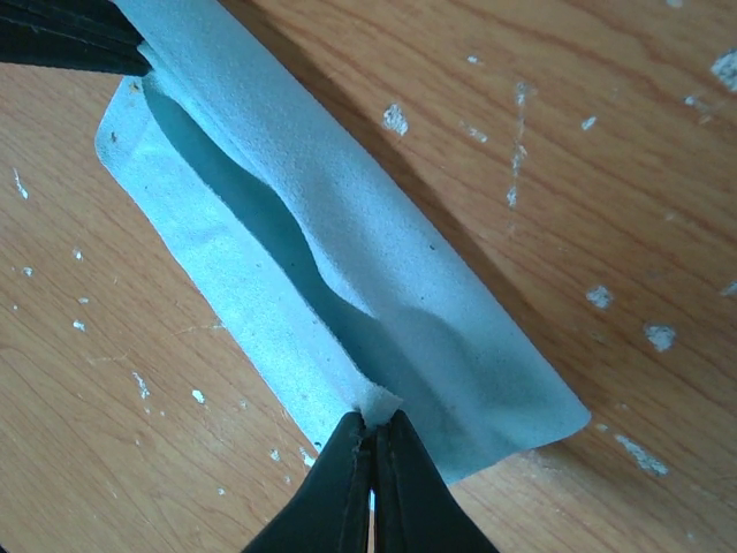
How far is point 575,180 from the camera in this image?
8.0cm

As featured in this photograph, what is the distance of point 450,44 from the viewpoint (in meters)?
0.084

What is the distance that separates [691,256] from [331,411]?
0.277 feet

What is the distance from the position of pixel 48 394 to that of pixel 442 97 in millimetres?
189

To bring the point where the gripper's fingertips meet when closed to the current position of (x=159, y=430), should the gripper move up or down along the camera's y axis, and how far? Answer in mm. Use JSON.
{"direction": "down", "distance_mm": 20}

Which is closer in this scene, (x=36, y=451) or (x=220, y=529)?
(x=220, y=529)

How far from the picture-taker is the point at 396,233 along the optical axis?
0.301ft

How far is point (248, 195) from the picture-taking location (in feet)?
0.353

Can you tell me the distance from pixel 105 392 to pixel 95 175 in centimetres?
7.7

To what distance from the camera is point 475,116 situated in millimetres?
85

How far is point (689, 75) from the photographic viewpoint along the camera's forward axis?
70 millimetres

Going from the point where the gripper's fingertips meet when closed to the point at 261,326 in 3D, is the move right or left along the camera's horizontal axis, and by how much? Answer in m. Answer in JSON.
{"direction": "left", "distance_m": 0.030}

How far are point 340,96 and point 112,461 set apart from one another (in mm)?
161

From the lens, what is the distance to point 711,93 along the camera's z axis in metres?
0.069

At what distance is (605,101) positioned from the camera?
7.5 cm

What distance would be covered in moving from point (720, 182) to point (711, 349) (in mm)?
29

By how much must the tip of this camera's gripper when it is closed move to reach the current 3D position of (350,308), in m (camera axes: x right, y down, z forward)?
(-0.005, -0.025, 0.003)

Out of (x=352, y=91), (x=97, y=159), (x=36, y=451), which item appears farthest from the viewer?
(x=36, y=451)

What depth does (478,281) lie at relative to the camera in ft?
0.299

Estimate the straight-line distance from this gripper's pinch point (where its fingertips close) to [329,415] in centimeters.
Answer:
2.3

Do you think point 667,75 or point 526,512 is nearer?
point 667,75

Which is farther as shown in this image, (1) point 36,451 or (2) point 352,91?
(1) point 36,451

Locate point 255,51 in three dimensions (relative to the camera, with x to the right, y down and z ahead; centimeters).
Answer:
(-2.4, -4.8, 9.6)

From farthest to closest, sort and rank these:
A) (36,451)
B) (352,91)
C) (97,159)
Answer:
(36,451) → (97,159) → (352,91)

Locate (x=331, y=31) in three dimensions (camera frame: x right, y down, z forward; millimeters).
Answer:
(-8, -50, 93)

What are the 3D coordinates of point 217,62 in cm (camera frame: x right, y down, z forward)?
(-3.3, -4.6, 9.7)

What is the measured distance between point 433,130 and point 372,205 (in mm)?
19
